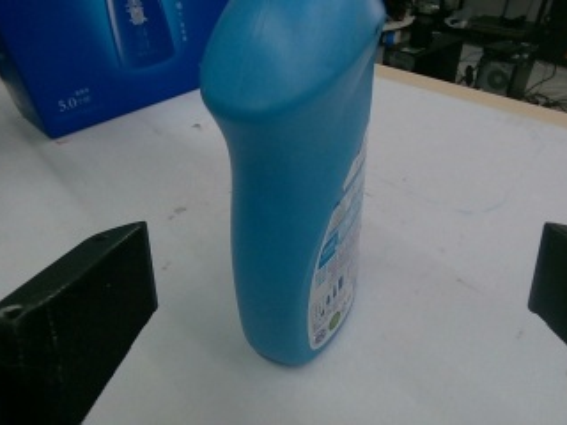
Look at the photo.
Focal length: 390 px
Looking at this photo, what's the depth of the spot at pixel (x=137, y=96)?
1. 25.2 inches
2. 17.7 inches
2. 17.7 inches
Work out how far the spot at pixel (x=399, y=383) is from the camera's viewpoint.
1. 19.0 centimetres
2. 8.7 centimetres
1. 19.0 centimetres
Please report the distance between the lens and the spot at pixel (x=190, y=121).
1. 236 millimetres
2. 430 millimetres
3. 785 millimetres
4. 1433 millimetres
2. 430 millimetres
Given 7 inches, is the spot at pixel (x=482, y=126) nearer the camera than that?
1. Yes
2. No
2. No
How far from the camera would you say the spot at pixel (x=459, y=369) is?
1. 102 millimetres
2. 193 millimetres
2. 193 millimetres
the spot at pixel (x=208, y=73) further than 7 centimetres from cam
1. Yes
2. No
1. Yes
